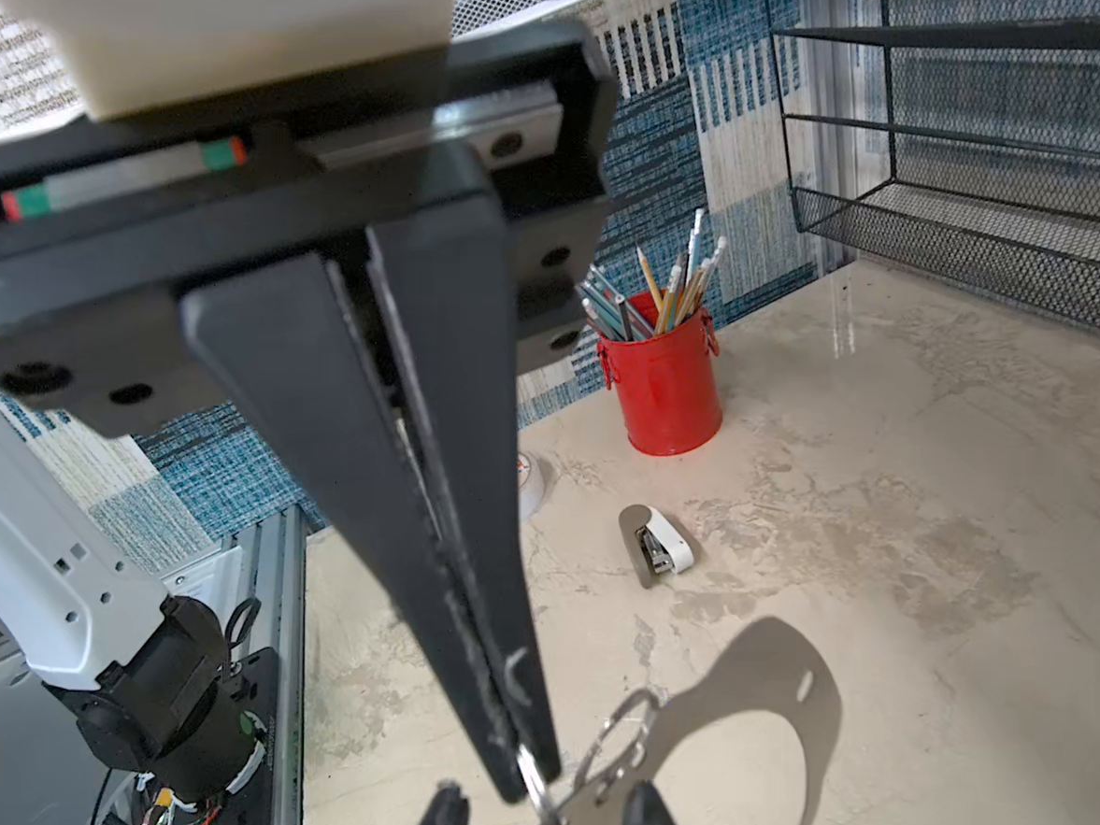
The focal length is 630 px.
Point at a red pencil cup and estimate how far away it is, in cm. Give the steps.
Pixel: (660, 369)
Endpoints: (619, 402), (712, 373)
Size in pixels = √((712 - 619)² + (402 - 373)²) = 97 px
Real size ≈ 8.5 cm
Distance from the camera = focal length × real size / size in pixels = 630 × 8.5 / 97 = 55.2 cm
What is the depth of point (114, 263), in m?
0.087
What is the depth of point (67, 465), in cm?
65.3
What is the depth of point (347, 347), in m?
0.094
